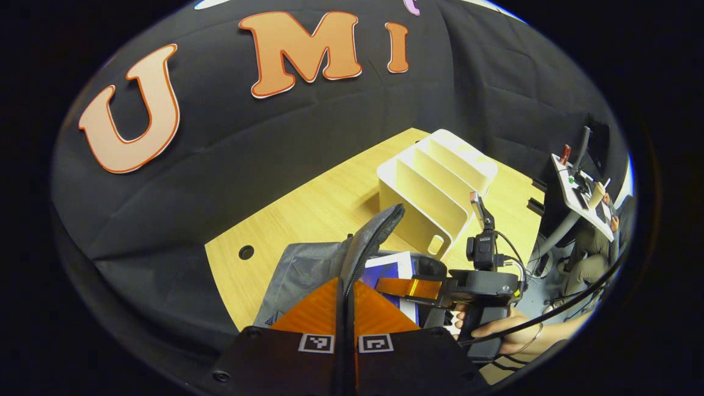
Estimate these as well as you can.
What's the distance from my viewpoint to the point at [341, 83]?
It's 534 millimetres away.
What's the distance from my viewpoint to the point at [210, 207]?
It's 496 millimetres away.
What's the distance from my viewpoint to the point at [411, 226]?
It's 441 millimetres away.
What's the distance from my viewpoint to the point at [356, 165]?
It's 789 millimetres away.
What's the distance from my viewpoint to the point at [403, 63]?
It's 623 millimetres away.
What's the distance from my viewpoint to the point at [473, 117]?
It's 1084 millimetres away.
